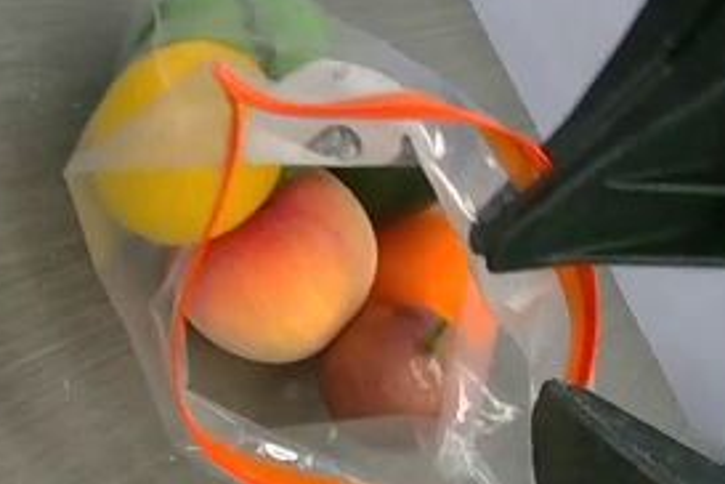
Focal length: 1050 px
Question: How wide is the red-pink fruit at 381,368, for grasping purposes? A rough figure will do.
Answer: 49 millimetres

